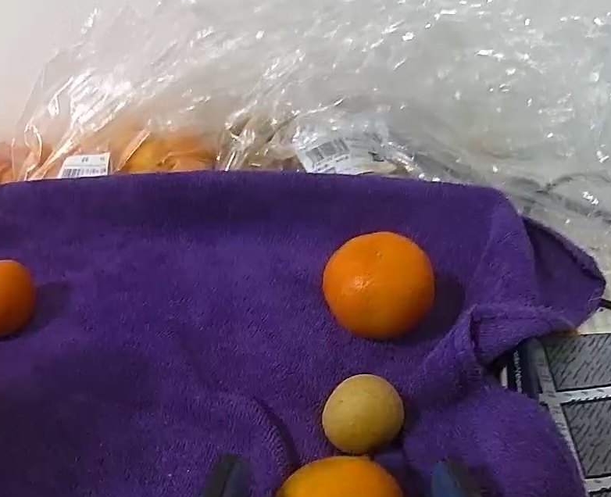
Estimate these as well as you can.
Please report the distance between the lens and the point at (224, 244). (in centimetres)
24.8 centimetres.

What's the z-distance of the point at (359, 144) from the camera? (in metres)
0.261 metres.

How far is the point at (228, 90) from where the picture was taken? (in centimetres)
32.4 centimetres.

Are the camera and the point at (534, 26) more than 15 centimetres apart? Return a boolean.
True

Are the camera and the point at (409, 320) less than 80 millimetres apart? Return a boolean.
False

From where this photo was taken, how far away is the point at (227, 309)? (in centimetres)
20.6 centimetres.

